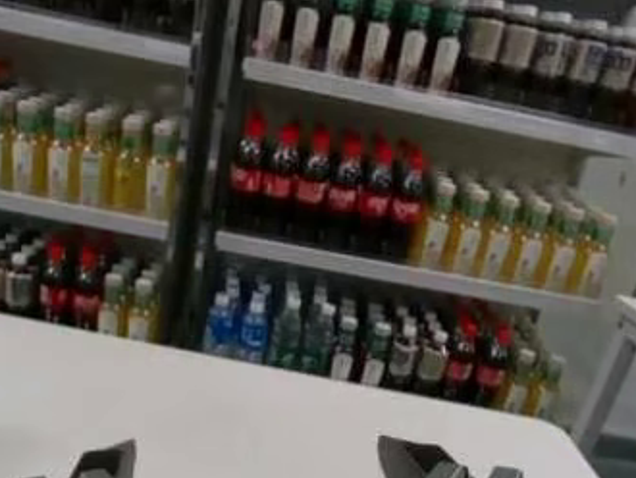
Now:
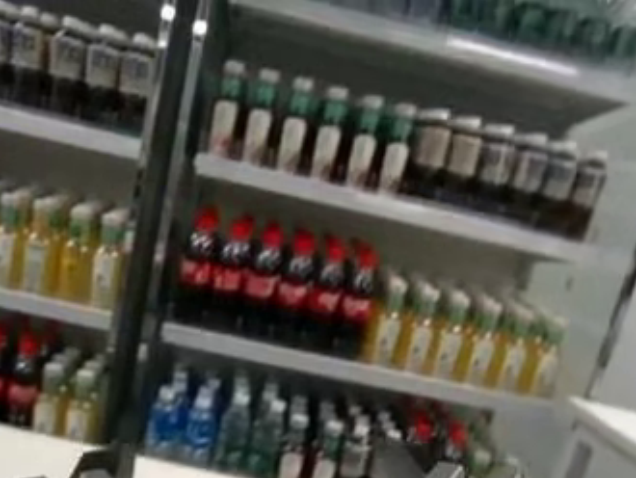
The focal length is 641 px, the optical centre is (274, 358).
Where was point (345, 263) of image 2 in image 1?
[394, 165]
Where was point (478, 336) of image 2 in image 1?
[527, 236]
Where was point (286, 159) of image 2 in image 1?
[334, 59]
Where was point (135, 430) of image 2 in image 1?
[193, 334]
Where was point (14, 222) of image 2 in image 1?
[68, 136]
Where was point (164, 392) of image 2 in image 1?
[219, 298]
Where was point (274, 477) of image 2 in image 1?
[326, 375]
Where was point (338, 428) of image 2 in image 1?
[386, 330]
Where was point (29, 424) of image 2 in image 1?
[94, 330]
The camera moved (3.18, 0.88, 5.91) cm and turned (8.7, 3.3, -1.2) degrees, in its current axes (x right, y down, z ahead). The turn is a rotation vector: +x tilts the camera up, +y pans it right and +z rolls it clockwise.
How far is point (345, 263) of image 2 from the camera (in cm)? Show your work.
Same point in image 1: (394, 165)
Lens distortion: small
With the camera's turn undone = (394, 165) rotated by (-8.7, -3.3, 1.2) degrees = (356, 271)
Shift in x = 356 - 345 = 11 px
Pixels from centre = 356 - 274 = 82 px
Depth = (focal length * move right - pixels from centre * move ahead) / shift = (641 * 3.18 - 82 * 5.91) / 11 = (2038.38 - 484.62) / 11 = 1553.76 / 11 = 141.3 cm
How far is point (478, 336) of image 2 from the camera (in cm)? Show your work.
Same point in image 1: (527, 236)
Lens distortion: small
With the camera's turn undone = (527, 236) rotated by (-8.7, -3.3, 1.2) degrees = (483, 341)
Shift in x = 483 - 478 = 5 px, too small to triangulate
Estimated depth: about 139.8 cm
